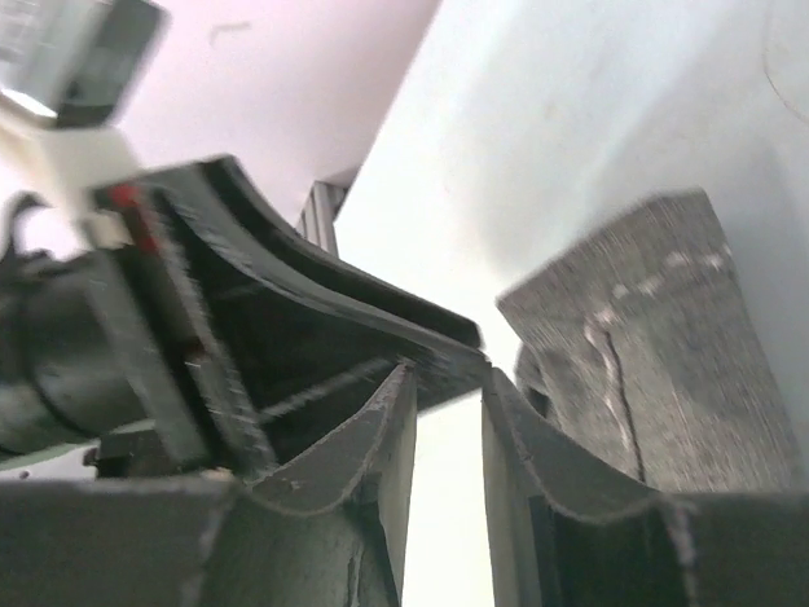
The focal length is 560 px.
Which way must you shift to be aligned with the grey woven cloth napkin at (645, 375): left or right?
right
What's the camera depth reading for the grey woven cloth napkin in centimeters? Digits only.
16.2
